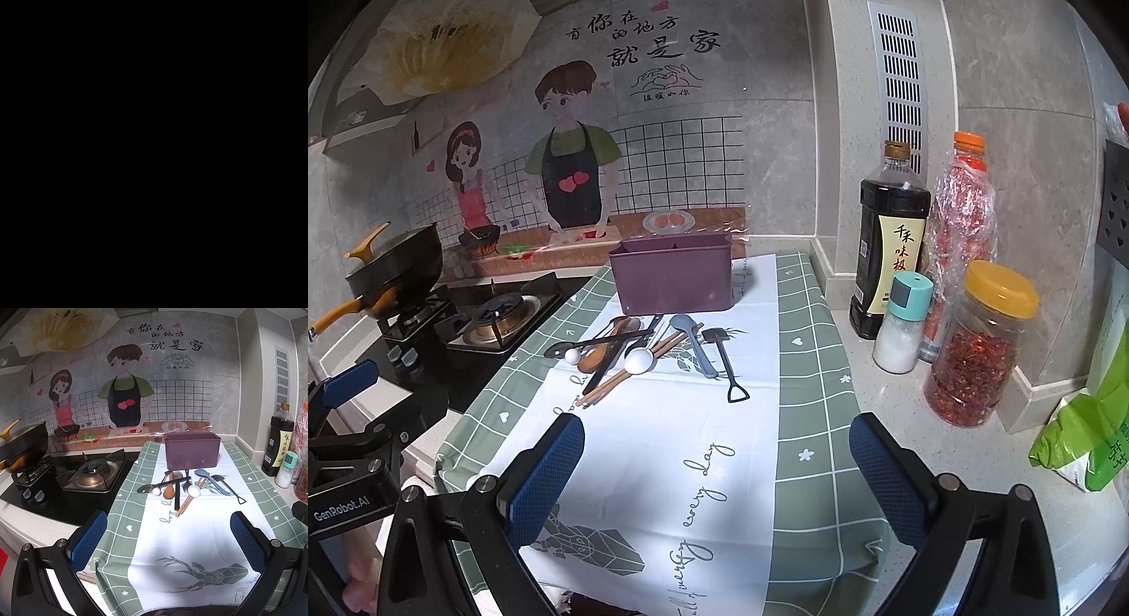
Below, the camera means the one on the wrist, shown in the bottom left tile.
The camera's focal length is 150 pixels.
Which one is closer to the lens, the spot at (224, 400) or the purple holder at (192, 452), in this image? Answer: The purple holder at (192, 452)
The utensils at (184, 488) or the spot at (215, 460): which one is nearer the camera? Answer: The utensils at (184, 488)
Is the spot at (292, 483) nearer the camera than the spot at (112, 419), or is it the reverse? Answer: The spot at (292, 483)
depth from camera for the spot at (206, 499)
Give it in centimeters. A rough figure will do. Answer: ~35 centimetres
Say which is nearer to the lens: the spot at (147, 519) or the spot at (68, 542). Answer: The spot at (68, 542)
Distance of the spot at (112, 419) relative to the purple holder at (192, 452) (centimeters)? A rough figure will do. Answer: ~44 centimetres
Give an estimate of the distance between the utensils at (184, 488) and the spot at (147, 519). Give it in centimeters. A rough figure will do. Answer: ~15 centimetres
